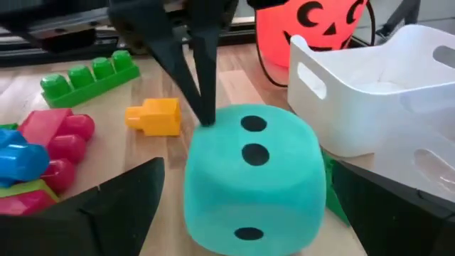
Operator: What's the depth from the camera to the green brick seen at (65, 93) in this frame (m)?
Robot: Around 0.291 m.
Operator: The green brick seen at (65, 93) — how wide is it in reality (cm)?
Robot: Around 4.2 cm.
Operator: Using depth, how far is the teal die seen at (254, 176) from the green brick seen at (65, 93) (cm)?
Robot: Around 28.8 cm.
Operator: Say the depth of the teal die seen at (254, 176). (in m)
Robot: Around 0.119 m.
